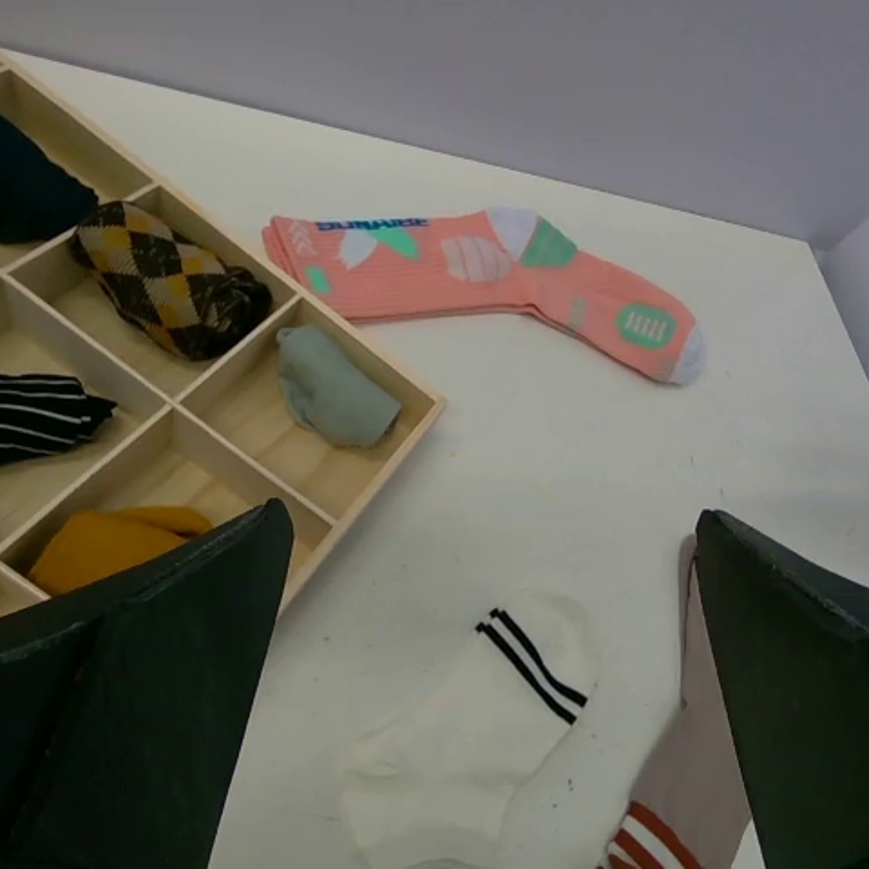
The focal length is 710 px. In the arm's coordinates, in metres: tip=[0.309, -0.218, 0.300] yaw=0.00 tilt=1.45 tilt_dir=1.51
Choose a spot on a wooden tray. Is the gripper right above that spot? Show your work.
Wooden tray: at (201, 435)
Where the gripper would land: (256, 728)
Error right in the image ≈ -0.063 m
Error up in the image ≈ 0.137 m
Image right, in the arm's axes = (cos(yaw), sin(yaw)) = (cos(0.00), sin(0.00)) = (1.000, 0.000)
Image up, in the arm's axes = (-sin(yaw), cos(yaw)) = (0.000, 1.000)
Move = error right · image right + error up · image up = -0.063 · (1.000, 0.000) + 0.137 · (0.000, 1.000) = (-0.063, 0.137) m
New position = tip + move = (0.309, -0.218) + (-0.063, 0.137) = (0.246, -0.081) m
Distance to move = √((-0.063)² + 0.137²) = 0.151 m
Lined up (within 0.02 m)? 0.151 ≥ 0.02, so no
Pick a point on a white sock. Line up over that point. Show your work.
White sock: at (426, 786)
Where the gripper would land: (256, 728)
Error right in the image ≈ 0.096 m
Error up in the image ≈ -0.022 m
Image right, in the arm's axes = (cos(yaw), sin(yaw)) = (cos(0.00), sin(0.00)) = (1.000, 0.000)
Image up, in the arm's axes = (-sin(yaw), cos(yaw)) = (0.000, 1.000)
Move = error right · image right + error up · image up = 0.096 · (1.000, 0.000) + (-0.022) · (0.000, 1.000) = (0.096, -0.022) m
New position = tip + move = (0.309, -0.218) + (0.096, -0.022) = (0.405, -0.240) m
Distance to move = √(0.096² + (-0.022)²) = 0.098 m
Already lined up (within 0.02 m)? 0.098 ≥ 0.02, so no
